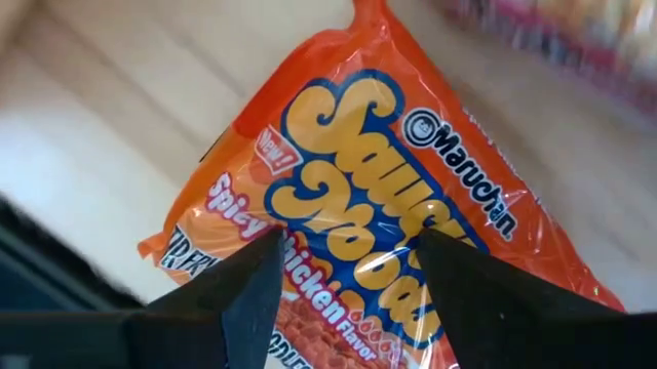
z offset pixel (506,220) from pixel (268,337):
36 millimetres
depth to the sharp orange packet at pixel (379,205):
99 millimetres
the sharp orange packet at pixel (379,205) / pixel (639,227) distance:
97 millimetres
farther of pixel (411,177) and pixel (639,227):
Pixel (639,227)
